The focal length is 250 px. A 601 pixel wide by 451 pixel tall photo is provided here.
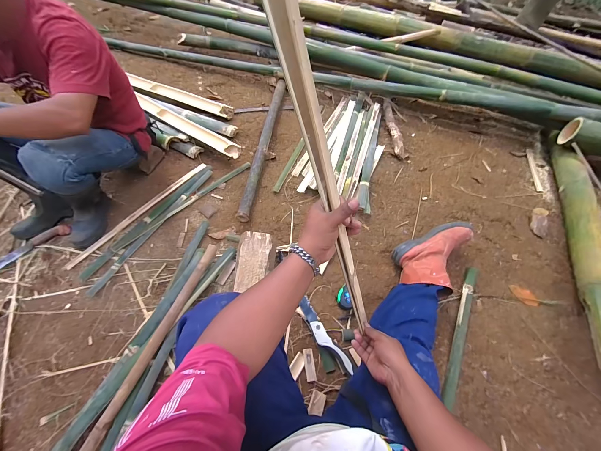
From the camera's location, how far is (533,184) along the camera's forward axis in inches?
48.38

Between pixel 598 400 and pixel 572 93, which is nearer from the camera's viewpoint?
pixel 598 400

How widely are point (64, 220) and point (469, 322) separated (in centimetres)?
160.4

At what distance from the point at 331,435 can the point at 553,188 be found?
1.518m

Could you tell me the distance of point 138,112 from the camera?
98.8 centimetres

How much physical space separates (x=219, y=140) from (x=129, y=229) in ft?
1.841

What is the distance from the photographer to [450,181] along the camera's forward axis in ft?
3.959

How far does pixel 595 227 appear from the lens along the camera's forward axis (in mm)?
950

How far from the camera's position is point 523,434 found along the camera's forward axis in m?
0.727

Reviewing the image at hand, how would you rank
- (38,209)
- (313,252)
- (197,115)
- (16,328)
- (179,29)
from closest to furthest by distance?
(313,252) → (16,328) → (38,209) → (197,115) → (179,29)

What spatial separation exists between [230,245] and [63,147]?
57.1 centimetres

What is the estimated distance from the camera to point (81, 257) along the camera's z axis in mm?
999

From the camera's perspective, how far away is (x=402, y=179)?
3.869 ft

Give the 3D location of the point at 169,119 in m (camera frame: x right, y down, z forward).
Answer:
(-0.689, -0.560, 1.343)

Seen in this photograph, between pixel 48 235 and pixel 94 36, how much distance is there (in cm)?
76.9

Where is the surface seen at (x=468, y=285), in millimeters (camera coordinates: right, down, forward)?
(607, 216, 921)

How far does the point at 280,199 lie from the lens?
110.8 centimetres

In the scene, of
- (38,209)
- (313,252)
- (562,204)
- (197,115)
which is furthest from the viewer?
(197,115)

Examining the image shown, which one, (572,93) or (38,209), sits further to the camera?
(572,93)

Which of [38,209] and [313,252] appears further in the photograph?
[38,209]

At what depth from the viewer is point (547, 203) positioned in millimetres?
1153

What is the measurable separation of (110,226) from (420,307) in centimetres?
120.0

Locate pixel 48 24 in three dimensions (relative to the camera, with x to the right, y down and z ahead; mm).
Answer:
(-642, -511, 649)
